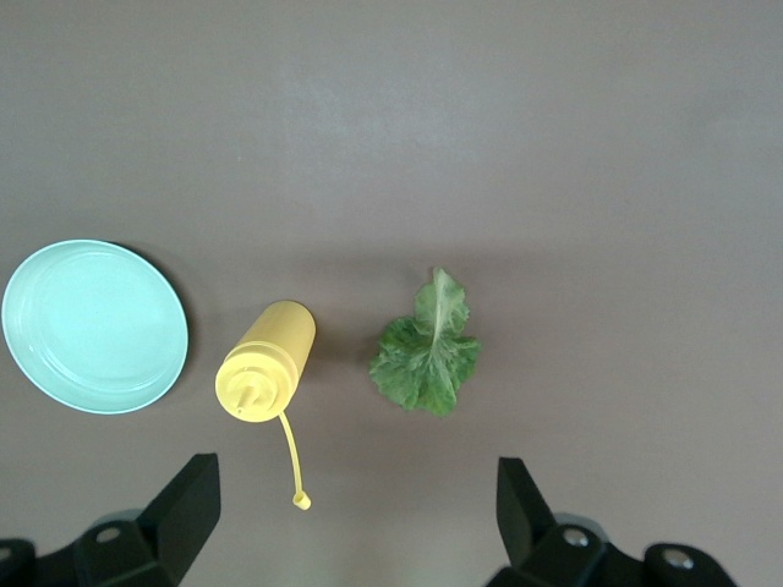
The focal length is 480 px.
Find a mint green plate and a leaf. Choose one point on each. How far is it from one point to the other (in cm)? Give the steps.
Mint green plate: pixel (93, 321), depth: about 53.0 cm
Leaf: pixel (420, 367), depth: about 53.6 cm
Offset across the image: about 37.2 cm
Depth offset = 53.6 - 53.0 = 0.6 cm
Straight-line distance = sqrt(offset across the image^2 + depth offset^2) = sqrt(37.2^2 + 0.6^2) = 37.2 cm
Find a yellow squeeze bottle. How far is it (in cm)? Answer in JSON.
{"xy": [257, 379], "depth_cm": 37.3}
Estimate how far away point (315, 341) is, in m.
0.546
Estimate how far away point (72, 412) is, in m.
0.563
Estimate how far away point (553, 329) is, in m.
0.544
